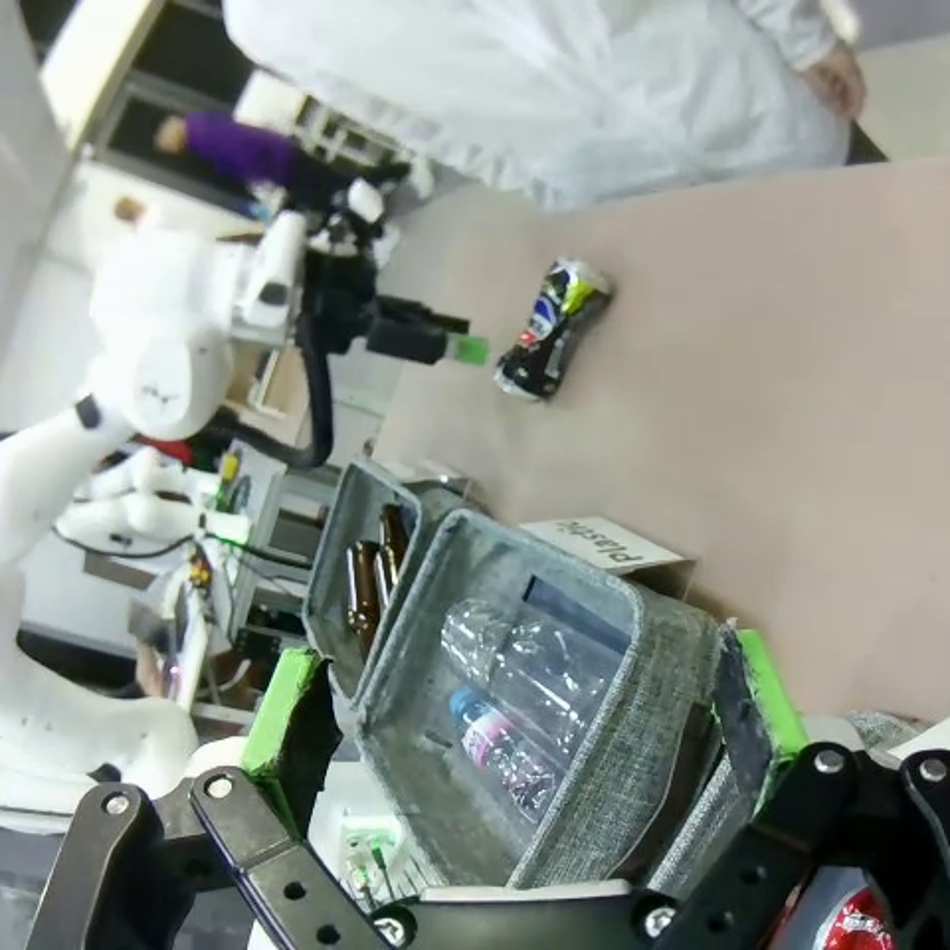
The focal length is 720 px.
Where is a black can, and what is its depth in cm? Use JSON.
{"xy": [551, 329], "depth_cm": 63.6}
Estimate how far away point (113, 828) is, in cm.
8.3
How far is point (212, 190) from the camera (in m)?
5.029
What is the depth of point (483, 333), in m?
0.847
